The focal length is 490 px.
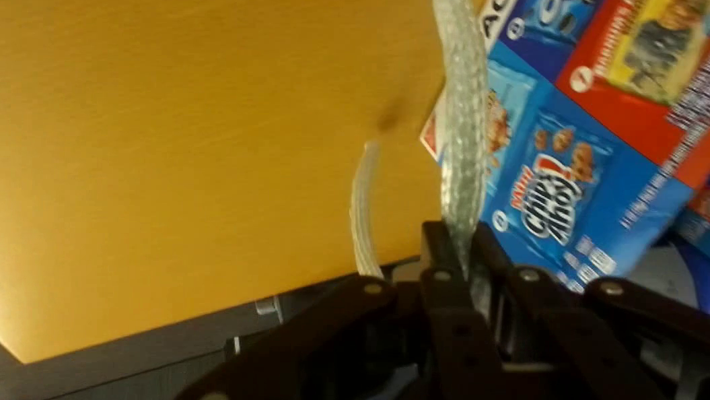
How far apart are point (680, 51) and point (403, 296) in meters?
0.209

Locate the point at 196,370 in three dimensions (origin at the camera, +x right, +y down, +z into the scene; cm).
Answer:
(-72.0, 77.8, 229.7)

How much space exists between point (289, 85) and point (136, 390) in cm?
227.9

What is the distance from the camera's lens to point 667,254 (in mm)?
386

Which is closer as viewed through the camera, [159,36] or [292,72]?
[159,36]

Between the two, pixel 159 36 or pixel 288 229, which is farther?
pixel 288 229

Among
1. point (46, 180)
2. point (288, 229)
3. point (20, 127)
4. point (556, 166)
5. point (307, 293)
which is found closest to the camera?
point (556, 166)

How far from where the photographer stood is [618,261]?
0.274 m

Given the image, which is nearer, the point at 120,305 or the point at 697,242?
the point at 697,242

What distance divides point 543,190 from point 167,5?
28.2 cm

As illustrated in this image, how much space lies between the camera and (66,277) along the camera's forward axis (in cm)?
47.6

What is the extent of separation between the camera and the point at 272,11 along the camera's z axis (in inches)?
14.12

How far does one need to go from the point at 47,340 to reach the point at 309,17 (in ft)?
1.415

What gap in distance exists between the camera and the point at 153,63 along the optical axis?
36.2 cm

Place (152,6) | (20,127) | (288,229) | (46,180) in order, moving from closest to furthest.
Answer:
(152,6) < (20,127) < (46,180) < (288,229)

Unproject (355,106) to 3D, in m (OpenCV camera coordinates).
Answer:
(0.001, -0.082, 0.431)

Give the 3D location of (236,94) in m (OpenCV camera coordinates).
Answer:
(-0.095, -0.085, 0.396)

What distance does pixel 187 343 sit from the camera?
2.250m

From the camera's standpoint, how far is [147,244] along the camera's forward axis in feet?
1.556

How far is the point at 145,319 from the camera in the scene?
0.543 m

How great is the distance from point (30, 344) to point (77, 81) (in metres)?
0.317

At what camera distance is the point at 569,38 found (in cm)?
30.2

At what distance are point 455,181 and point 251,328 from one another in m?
2.283
